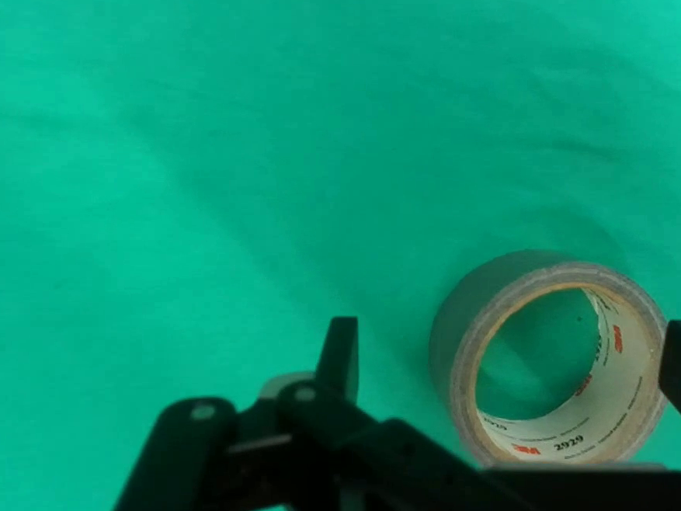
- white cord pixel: white cord not visible
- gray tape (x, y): (459, 328)
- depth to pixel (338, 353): 13.3 cm
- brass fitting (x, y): no brass fitting in this image
